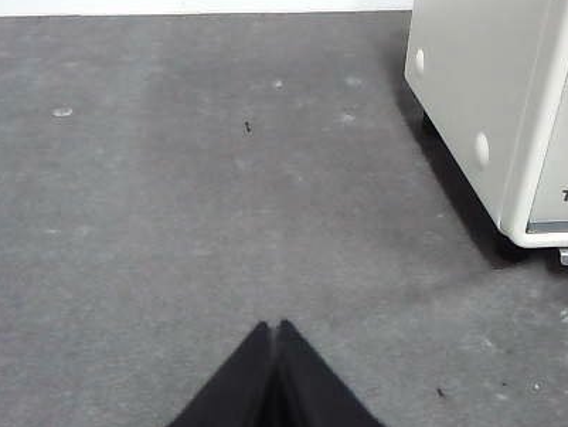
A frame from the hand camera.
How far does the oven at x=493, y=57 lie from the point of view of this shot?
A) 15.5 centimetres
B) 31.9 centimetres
B
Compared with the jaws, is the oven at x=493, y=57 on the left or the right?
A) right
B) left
A
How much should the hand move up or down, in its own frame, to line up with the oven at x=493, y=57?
up by 1.8 centimetres
